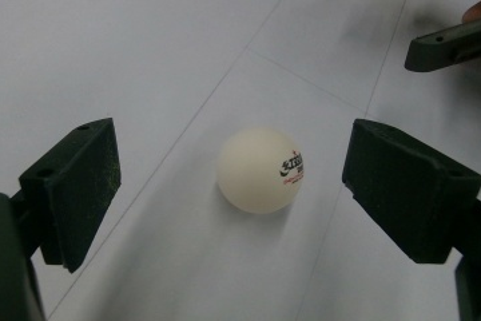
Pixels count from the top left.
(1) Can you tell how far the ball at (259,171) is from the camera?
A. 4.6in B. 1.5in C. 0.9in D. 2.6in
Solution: A. 4.6in
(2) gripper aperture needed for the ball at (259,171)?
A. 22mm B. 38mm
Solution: B. 38mm
